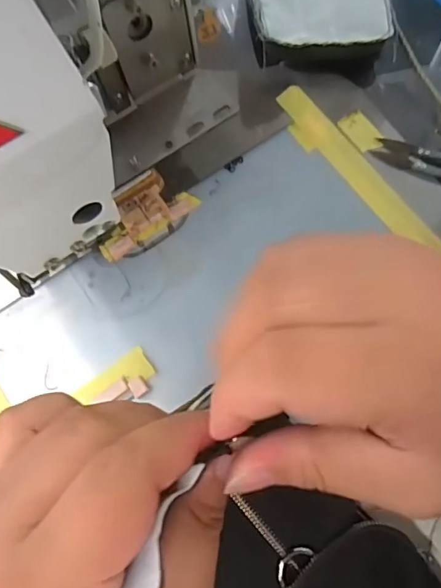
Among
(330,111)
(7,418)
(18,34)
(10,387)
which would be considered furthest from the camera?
(330,111)

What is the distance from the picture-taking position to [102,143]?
216 millimetres

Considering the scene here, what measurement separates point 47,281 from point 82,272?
0.03 m

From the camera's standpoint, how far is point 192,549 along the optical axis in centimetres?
16.1

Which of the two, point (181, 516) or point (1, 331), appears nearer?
point (181, 516)

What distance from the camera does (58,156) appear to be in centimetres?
20.2

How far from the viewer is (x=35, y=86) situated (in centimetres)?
16.6

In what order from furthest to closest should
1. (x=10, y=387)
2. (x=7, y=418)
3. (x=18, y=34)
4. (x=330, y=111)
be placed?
(x=330, y=111) > (x=10, y=387) > (x=7, y=418) > (x=18, y=34)

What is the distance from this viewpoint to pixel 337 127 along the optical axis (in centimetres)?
38.7

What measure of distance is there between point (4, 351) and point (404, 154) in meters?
0.35

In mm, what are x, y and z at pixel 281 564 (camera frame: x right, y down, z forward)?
(39, 171, 303)

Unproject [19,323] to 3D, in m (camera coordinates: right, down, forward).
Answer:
(-0.152, 0.022, 0.362)

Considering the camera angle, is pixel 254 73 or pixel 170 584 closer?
pixel 170 584

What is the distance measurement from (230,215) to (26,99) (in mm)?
219

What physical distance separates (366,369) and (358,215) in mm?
266

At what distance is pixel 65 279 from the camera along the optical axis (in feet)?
1.21

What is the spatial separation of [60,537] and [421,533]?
27.7cm

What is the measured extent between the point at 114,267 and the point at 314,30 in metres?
0.27

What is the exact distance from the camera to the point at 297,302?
0.13 meters

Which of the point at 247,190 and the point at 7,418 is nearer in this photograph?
the point at 7,418

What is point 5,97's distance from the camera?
163 mm

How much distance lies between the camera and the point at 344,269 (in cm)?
13.6

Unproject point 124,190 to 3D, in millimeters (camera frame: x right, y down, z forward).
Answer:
(-72, -77, 346)
